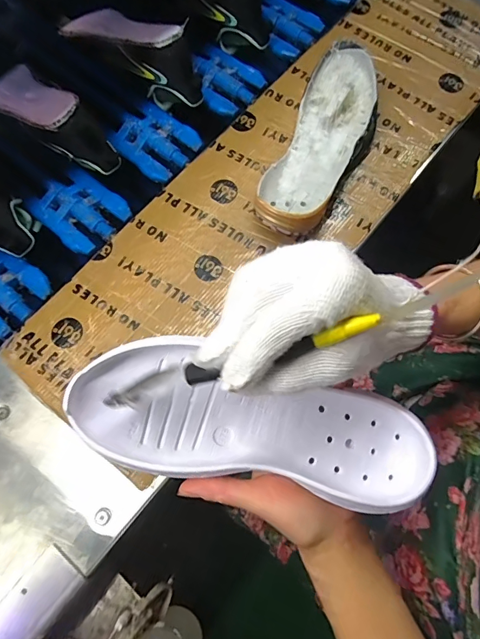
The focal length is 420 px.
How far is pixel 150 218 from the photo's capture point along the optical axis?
0.509m

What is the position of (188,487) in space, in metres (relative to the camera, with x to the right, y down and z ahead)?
(-0.034, 0.114, 0.304)

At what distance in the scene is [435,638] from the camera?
0.372 meters

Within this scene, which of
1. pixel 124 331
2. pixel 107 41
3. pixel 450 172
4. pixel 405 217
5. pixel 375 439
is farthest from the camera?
pixel 405 217

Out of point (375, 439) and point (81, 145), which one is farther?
point (81, 145)

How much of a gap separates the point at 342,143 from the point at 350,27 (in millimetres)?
214

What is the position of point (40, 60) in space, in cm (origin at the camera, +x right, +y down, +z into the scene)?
(-29.2, -38.6, 61.8)

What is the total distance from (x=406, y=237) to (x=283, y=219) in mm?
866

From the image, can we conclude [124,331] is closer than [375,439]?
No

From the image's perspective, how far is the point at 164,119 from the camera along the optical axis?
59.0 cm

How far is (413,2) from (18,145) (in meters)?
0.606

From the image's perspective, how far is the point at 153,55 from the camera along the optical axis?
0.515m

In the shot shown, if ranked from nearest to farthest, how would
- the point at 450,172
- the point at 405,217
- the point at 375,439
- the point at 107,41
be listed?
the point at 375,439 → the point at 107,41 → the point at 450,172 → the point at 405,217

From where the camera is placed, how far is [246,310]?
238mm

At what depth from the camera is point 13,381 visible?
48.2 cm

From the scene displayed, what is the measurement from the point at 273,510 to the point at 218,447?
0.057 m

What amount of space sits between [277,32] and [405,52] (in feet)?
0.651

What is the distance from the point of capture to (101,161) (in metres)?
0.536

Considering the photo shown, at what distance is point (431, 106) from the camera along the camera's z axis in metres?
0.520

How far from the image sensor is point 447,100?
0.517 m

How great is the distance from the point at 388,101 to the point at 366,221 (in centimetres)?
17.9

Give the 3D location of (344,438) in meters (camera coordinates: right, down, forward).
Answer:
(0.079, 0.087, 0.317)

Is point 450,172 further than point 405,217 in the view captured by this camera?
No
